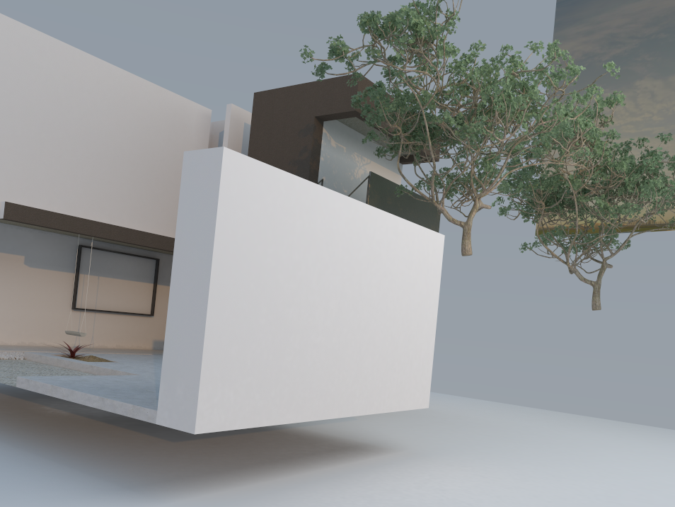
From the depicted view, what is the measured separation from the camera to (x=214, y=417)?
201 inches

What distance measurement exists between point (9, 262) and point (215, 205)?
7892 mm

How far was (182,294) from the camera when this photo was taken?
207 inches

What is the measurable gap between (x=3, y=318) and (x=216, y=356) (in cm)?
787

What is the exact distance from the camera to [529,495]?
660 cm

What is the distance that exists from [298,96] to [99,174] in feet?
14.3

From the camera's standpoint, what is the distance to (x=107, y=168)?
12998 mm

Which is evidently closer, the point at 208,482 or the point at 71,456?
the point at 208,482

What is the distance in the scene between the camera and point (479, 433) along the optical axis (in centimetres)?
1068

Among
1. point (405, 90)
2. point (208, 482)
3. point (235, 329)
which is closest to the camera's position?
point (235, 329)

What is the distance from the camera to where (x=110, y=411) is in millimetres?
5597

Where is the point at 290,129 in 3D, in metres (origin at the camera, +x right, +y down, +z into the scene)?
(-0.97, -2.53, 13.18)

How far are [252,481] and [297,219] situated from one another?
2629mm

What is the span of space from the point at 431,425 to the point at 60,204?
8208 millimetres

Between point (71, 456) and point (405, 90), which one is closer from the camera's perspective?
point (71, 456)

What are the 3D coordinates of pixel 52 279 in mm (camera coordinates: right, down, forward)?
(-5494, 497, 11953)

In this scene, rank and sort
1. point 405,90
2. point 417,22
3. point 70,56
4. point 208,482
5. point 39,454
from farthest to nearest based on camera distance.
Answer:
point 70,56 > point 405,90 > point 417,22 > point 39,454 > point 208,482

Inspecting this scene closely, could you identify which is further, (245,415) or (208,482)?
(208,482)

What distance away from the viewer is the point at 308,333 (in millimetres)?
6150

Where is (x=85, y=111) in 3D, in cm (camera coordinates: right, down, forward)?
(-499, -279, 1260)

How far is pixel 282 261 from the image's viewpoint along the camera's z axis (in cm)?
583

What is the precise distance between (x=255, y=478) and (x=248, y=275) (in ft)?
7.28

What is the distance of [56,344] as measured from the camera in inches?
472
